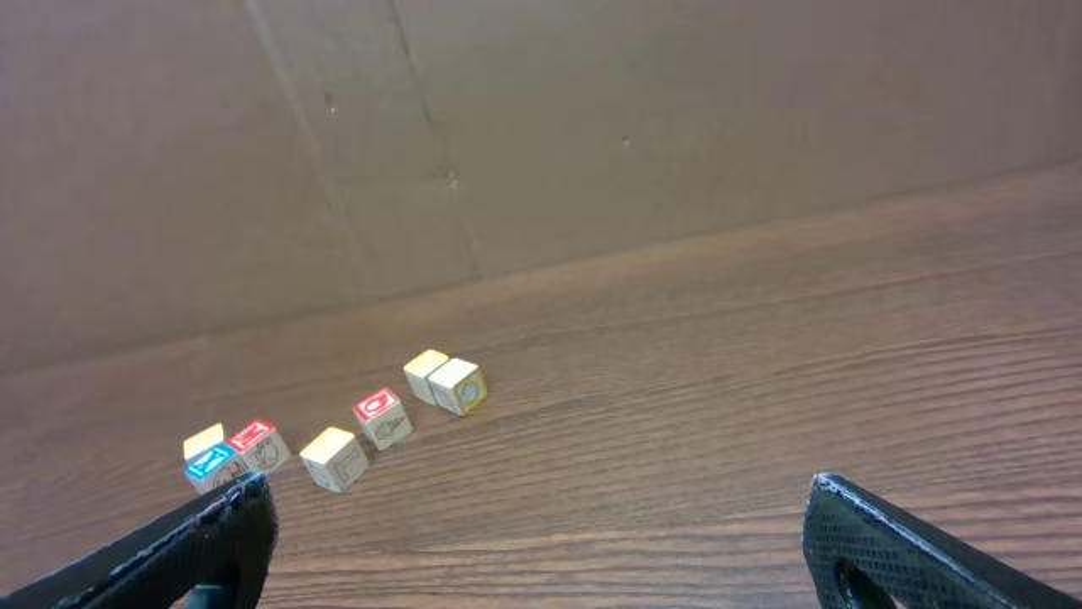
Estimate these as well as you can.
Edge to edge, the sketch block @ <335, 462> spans 4.1 centimetres.
